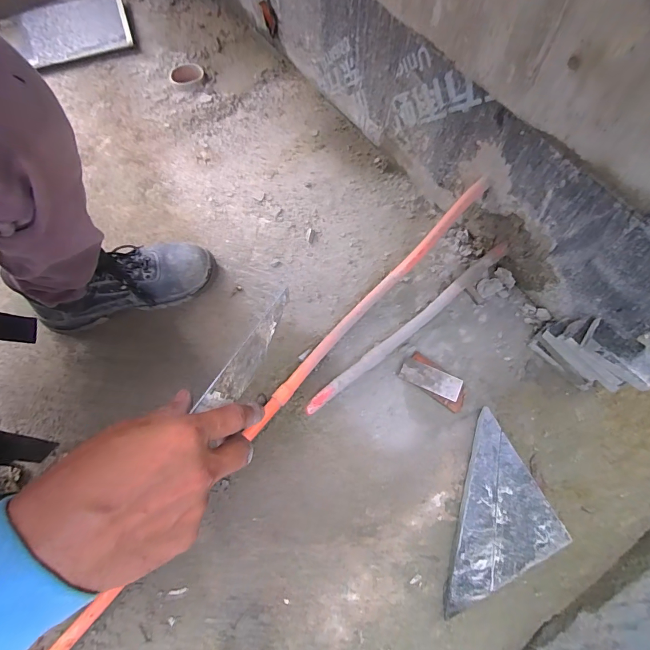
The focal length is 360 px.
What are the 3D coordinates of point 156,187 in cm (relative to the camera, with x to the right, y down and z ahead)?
(-35.9, -29.4, 76.3)

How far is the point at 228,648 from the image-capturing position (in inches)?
19.27

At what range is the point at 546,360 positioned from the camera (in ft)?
2.04

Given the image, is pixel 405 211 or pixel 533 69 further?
pixel 405 211

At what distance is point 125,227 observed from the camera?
72.9cm

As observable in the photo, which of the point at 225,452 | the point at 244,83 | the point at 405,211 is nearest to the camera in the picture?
the point at 225,452

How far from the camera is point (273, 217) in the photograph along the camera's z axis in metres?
0.73

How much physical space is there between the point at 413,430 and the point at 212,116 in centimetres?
81.2

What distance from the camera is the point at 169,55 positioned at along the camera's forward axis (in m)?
0.92

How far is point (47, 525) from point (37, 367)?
58.6 cm

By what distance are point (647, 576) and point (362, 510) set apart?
0.37 meters

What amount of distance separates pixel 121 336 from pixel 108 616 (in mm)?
420

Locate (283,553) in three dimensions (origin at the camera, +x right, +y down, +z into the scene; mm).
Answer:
(-62, 335, 526)

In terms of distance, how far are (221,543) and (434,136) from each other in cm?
75.2

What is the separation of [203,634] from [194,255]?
565mm

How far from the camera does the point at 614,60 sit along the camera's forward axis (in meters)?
0.38

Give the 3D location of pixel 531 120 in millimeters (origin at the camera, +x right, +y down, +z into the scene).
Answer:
(278, -276, 482)

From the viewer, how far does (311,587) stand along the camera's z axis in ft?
1.68

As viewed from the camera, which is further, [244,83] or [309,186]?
[244,83]

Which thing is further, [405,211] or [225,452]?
[405,211]

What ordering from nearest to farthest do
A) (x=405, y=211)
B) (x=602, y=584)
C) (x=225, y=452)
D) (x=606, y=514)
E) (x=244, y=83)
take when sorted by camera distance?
1. (x=225, y=452)
2. (x=602, y=584)
3. (x=606, y=514)
4. (x=405, y=211)
5. (x=244, y=83)

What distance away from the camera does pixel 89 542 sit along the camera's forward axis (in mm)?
177

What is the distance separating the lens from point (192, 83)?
864mm
